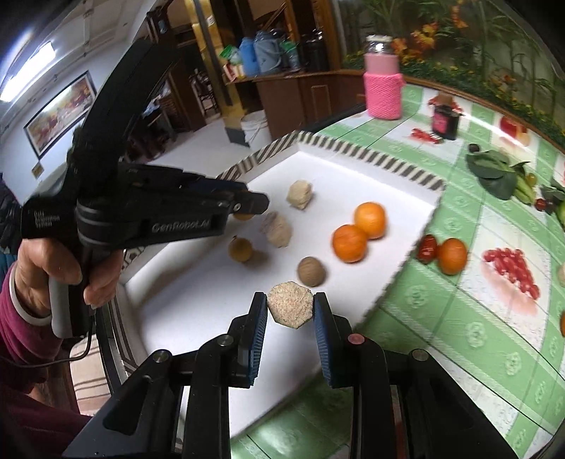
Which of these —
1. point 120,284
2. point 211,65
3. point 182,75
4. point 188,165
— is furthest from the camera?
point 182,75

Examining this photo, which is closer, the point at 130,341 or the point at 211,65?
the point at 130,341

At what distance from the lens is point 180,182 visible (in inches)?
6.43

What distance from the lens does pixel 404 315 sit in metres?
0.14

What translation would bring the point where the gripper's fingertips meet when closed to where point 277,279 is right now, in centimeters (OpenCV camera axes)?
(-1.1, -0.5, 5.6)

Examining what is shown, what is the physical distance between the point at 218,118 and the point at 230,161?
2.07m

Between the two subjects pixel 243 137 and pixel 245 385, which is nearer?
pixel 245 385

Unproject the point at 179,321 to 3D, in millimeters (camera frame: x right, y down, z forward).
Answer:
(-101, 72, 174)

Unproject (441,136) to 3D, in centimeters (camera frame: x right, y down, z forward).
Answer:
(29.2, -20.2, 30.1)

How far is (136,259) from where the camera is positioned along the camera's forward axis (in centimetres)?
21.4

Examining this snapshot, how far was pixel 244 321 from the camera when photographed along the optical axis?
0.306 ft

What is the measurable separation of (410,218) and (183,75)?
3958mm

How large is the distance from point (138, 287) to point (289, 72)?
5.035 feet

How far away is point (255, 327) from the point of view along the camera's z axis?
0.09 metres

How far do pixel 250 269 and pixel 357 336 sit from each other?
134 mm

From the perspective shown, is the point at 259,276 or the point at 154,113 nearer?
the point at 259,276

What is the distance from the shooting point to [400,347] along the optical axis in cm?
13.0

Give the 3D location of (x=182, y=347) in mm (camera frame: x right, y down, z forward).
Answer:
(-91, 91, 156)

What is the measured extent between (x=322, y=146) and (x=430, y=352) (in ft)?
0.90

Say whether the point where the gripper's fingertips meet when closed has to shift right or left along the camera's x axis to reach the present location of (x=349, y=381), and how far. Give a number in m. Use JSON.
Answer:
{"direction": "right", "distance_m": 0.021}

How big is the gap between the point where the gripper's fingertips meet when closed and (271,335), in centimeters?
4.4

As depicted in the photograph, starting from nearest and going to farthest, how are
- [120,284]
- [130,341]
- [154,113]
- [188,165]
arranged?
[130,341] < [120,284] < [188,165] < [154,113]

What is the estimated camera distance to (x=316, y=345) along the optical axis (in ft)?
0.47

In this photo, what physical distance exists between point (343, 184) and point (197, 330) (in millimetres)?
221

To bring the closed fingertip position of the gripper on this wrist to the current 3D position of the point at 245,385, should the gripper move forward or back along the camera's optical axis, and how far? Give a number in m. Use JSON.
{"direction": "back", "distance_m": 0.066}

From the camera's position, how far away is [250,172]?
0.28 m

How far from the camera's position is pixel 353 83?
101.4 cm
